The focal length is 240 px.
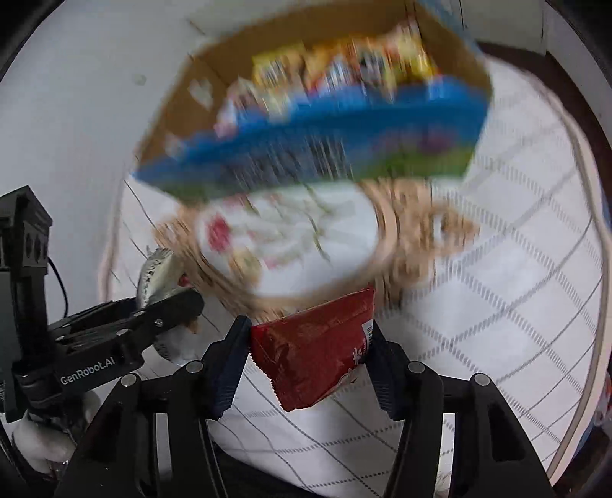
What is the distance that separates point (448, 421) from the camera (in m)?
0.174

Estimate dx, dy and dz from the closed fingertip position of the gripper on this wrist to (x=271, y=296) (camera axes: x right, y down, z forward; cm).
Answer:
(-4.4, 0.4, 15.0)

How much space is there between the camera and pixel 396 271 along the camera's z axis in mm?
226

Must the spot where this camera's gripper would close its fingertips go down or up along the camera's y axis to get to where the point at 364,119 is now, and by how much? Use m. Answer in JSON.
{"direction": "up", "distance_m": 0.135}

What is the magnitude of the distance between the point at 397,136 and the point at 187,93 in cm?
32.1

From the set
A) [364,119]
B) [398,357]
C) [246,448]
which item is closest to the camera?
[398,357]

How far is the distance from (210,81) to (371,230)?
0.367 m

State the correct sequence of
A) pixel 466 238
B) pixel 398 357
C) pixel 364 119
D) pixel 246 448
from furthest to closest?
pixel 246 448 → pixel 466 238 → pixel 364 119 → pixel 398 357

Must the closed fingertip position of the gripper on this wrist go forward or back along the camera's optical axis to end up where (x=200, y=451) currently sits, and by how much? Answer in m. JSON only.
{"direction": "back", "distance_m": 0.088}

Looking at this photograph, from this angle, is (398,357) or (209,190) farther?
(209,190)

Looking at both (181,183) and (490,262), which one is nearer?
(490,262)

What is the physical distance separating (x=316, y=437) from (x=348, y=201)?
0.287 metres

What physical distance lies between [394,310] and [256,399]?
211 mm

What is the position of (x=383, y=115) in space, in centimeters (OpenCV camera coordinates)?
(5.2, -9.9, 13.2)

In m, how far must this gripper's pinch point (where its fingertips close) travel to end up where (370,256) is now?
0.133

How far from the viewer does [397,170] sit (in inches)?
8.10

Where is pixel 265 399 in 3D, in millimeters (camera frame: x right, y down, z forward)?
(-54, 178, 268)

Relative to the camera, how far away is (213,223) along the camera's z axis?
0.320m

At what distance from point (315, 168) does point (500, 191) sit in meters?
0.202

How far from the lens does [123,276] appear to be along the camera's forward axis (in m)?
0.448

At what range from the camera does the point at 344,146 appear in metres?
0.177

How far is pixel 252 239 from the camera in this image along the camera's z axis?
29.2 cm

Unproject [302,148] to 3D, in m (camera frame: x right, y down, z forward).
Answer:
(-0.004, -0.096, 0.183)

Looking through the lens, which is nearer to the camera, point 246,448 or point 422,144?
point 422,144

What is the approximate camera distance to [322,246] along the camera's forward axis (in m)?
0.258

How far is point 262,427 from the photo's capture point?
0.268 m

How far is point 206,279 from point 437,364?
0.312 meters
